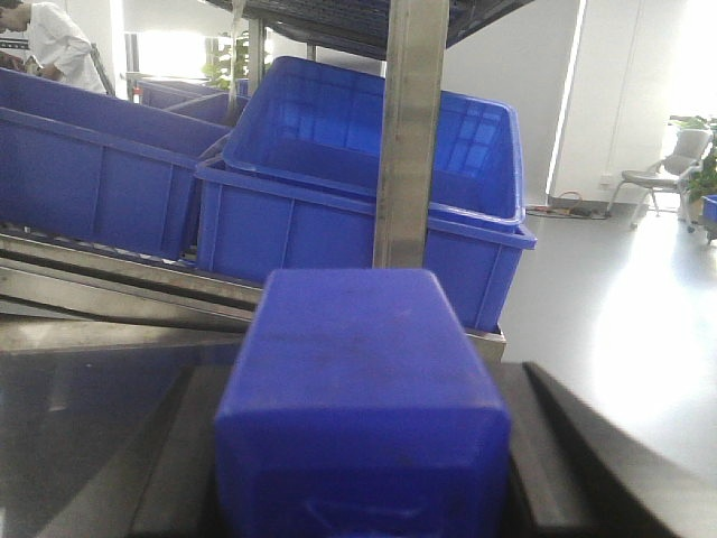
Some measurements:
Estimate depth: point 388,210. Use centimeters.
68.7
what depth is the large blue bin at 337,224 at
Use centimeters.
76.9
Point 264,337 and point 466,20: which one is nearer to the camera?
point 264,337
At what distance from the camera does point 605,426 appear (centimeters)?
8.7
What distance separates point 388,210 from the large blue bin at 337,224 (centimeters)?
10.6
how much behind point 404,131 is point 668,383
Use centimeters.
146.4
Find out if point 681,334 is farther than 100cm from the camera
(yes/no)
yes
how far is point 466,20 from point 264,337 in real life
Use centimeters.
109.5
